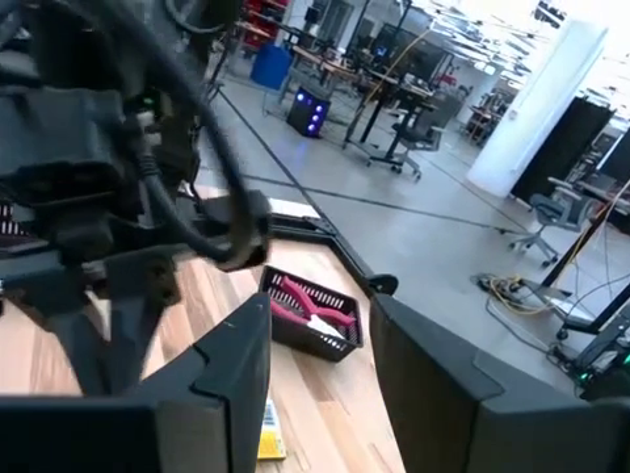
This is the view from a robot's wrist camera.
Q: whats closer to the camera the spot at pixel (137,340) or the spot at pixel (625,178)
Answer in a sentence.
A: Looking at the spot at pixel (137,340) and the spot at pixel (625,178), what sits nearer the lens is the spot at pixel (137,340).
Q: The spot at pixel (284,150) is less than 6 m from camera, true? (Y/N)
A: Y
Q: Based on this photo, what's the distance between the spot at pixel (625,178) and the spot at pixel (596,330) in metres? Roughly is fine. Answer in a sentence.
A: As the crow flies, the spot at pixel (625,178) to the spot at pixel (596,330) is 1.7 m.
